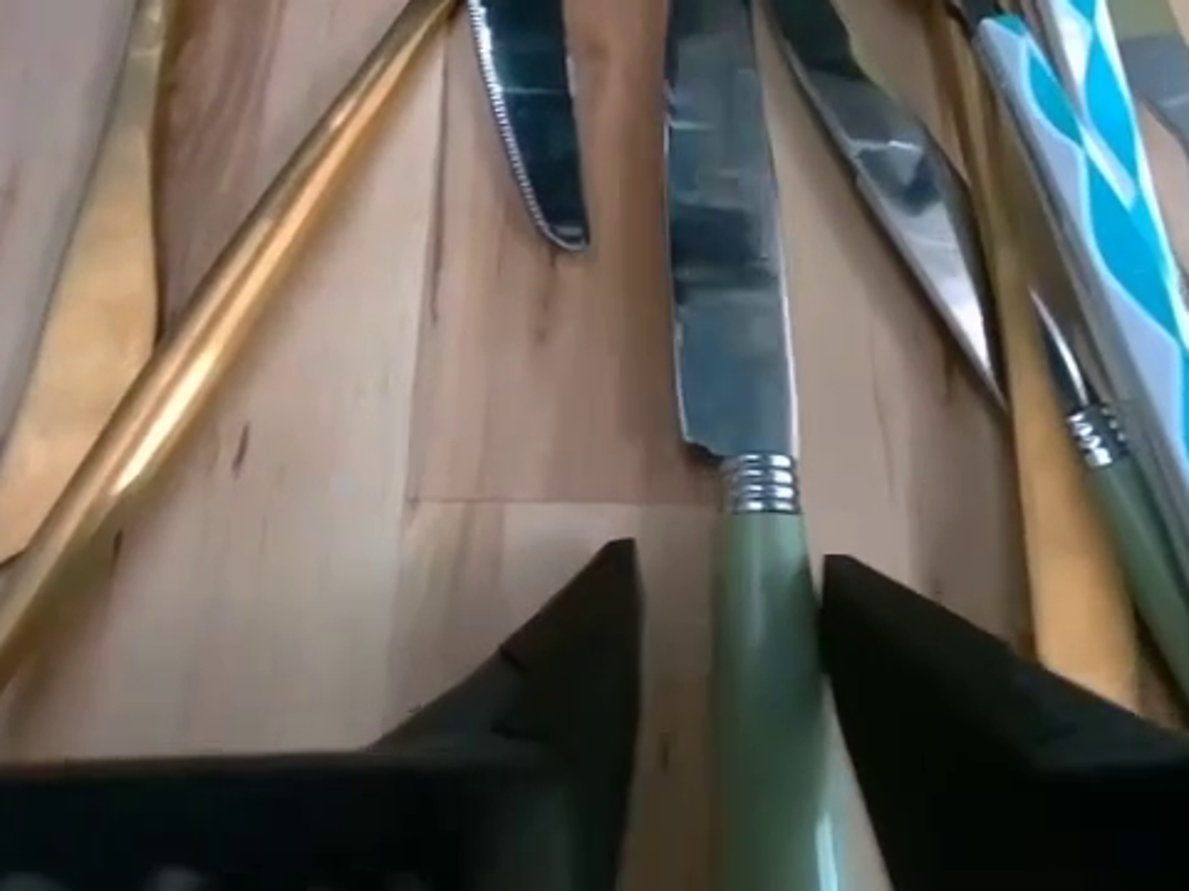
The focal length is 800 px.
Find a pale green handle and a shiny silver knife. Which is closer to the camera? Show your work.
Pale green handle: pixel (771, 714), depth ≈ 9.5 cm
Shiny silver knife: pixel (513, 38), depth ≈ 12.0 cm
Compare the depths: 9.5 < 12.0
Closer: pale green handle
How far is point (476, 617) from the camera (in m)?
0.10
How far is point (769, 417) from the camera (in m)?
0.10
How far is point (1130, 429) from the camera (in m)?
0.10
